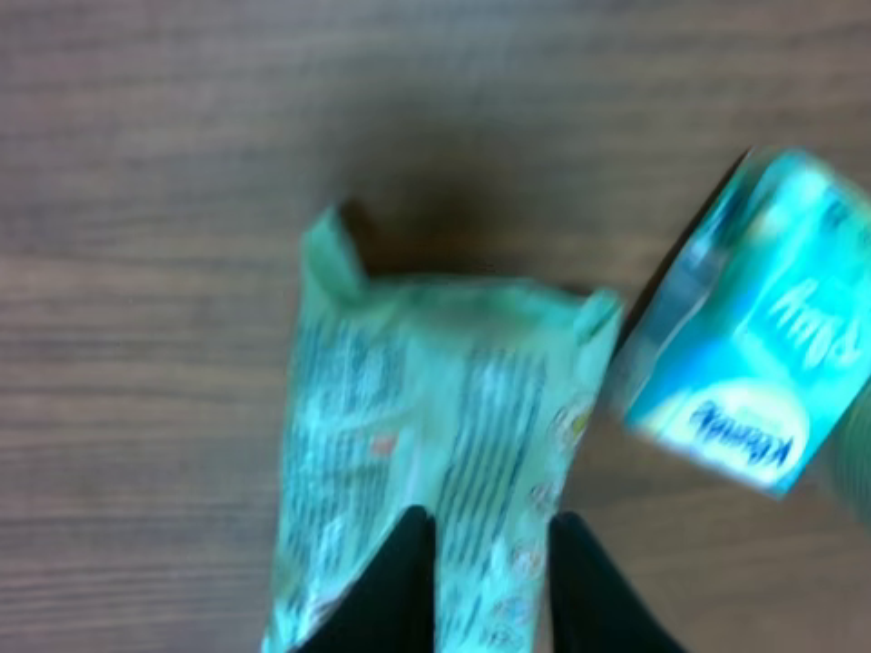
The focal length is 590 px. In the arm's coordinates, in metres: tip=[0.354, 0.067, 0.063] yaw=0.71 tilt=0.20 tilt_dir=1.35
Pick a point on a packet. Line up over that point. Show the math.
Packet: pixel (802, 272)
Where the gripper would land: (484, 434)
Gap right in the image ≈ 0.072 m
Gap up in the image ≈ 0.033 m
Image right, in the arm's axes = (cos(yaw), sin(yaw)) = (cos(0.71), sin(0.71)) = (0.758, 0.652)
Image up, in the arm's axes = (-sin(yaw), cos(yaw)) = (-0.652, 0.758)
Move = gap right * image right + gap up * image up = 0.072 * (0.758, 0.652) + 0.033 * (-0.652, 0.758) = (0.033, 0.072) m
Goal = tip + move = (0.354, 0.067) + (0.033, 0.072) = (0.387, 0.139) m
Length of the move = sqrt(0.033^2 + 0.072^2) = 0.079 m
Lined up before moving (within 0.02 m)? 0.079 >= 0.02, so no
